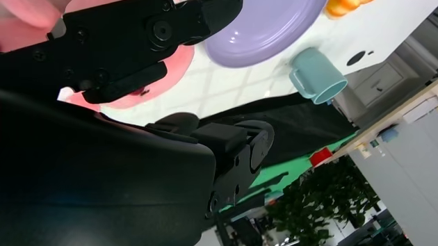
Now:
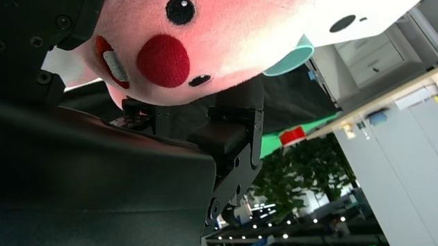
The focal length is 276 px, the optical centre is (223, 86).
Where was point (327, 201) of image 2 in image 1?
[351, 229]
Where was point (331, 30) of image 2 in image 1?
[347, 64]
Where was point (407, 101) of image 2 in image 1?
[414, 115]
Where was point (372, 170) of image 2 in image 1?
[393, 186]
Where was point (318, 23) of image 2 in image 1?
[339, 60]
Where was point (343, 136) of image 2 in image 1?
[359, 156]
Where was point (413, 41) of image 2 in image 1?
[407, 60]
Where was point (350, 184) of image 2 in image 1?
[372, 208]
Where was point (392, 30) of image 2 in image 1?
hidden
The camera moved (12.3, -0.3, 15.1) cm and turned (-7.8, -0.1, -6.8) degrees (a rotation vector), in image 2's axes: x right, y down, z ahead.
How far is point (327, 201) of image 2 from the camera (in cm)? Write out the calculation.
Match in image 1: (351, 229)
Lens distortion: small
Corrected for the turn = (351, 229) rotated by (7.8, 0.1, 6.8) degrees = (329, 197)
Shift in y = 197 - 201 = -4 px, too small to triangulate
Depth ~ 450.4 cm
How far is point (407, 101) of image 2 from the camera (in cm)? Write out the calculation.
Match in image 1: (414, 115)
Lens distortion: small
Corrected for the turn = (414, 115) rotated by (7.8, 0.1, 6.8) degrees = (410, 100)
Shift in x = 410 - 407 = 3 px, too small to triangulate
Depth ~ 174.4 cm
